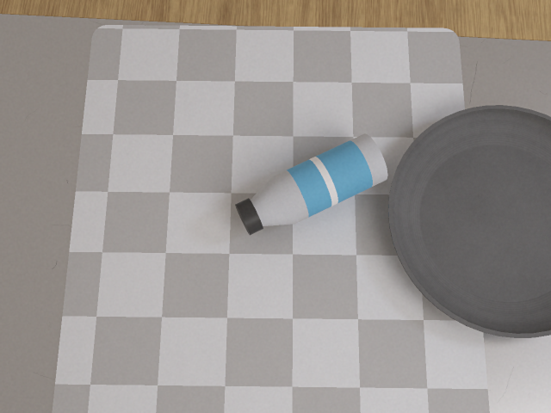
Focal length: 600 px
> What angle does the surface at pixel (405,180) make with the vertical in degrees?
59
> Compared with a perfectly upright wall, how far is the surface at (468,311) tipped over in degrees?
64
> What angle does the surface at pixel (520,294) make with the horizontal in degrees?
0
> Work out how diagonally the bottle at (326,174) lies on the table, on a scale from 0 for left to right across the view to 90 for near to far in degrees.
26
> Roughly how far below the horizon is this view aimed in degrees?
74
